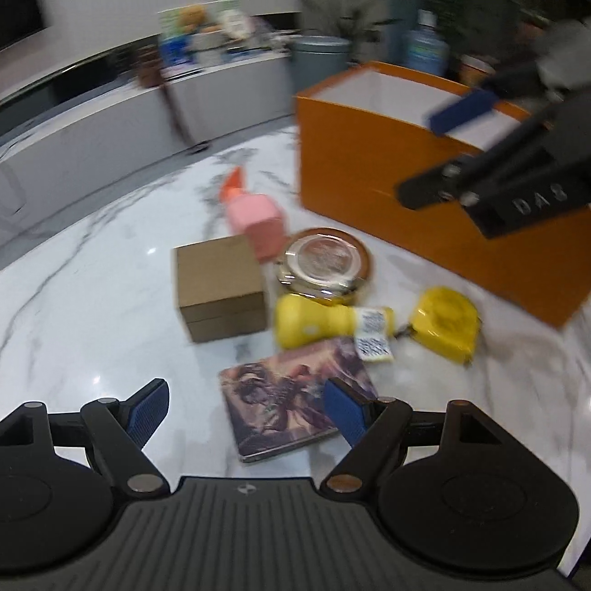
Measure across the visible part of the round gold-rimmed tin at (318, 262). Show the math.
Actual span ≈ 6.4 cm
Endpoints: (284, 253), (368, 275)
Span in the image = √((368 - 284)² + (275 - 253)²) = 87 px
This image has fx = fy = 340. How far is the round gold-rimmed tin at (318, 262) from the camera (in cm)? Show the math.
Distance = focal length × actual span / span in the image = 340 × 6.4 / 87 = 25.0 cm
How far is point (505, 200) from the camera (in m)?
0.10
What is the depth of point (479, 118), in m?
0.14
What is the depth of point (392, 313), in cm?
21.7
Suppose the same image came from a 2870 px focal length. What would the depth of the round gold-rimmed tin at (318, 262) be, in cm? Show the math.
Distance = focal length × actual span / span in the image = 2870 × 6.4 / 87 = 211.1 cm
